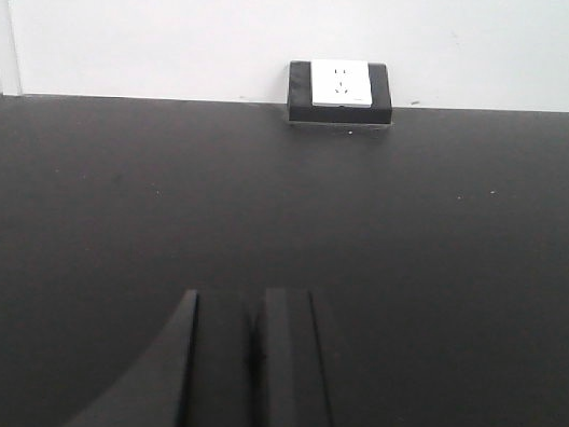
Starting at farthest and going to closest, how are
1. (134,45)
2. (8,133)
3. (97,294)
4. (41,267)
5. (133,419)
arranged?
(134,45)
(8,133)
(41,267)
(97,294)
(133,419)

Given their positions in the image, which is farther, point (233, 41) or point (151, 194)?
point (233, 41)

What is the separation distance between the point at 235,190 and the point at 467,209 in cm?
23.7

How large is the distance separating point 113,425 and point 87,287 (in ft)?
1.166

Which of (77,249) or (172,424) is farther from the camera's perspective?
(77,249)

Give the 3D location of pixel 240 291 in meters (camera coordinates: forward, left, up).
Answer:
(0.410, 0.034, -0.060)

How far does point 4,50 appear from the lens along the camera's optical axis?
77.6 cm

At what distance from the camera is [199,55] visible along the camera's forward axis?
0.799 metres

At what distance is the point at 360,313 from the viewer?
1.304ft

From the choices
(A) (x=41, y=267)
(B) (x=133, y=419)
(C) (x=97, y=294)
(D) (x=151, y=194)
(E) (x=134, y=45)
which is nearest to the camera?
(B) (x=133, y=419)

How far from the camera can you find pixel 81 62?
2.611 ft

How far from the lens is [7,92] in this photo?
803 millimetres

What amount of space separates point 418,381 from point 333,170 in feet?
1.046

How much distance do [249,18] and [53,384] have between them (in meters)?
0.607

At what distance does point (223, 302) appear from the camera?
11.1 centimetres

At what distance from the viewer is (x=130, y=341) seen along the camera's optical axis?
35.5 cm

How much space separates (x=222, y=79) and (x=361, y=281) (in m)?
0.495

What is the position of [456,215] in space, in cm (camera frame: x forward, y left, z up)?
(54.1, -17.0, -0.1)

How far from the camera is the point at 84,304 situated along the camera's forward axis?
385 mm

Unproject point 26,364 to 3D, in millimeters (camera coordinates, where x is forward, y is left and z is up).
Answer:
(331, 162, -95)

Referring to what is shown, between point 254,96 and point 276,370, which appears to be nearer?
point 276,370

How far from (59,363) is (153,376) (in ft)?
0.940

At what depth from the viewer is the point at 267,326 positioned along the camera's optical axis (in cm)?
10.2
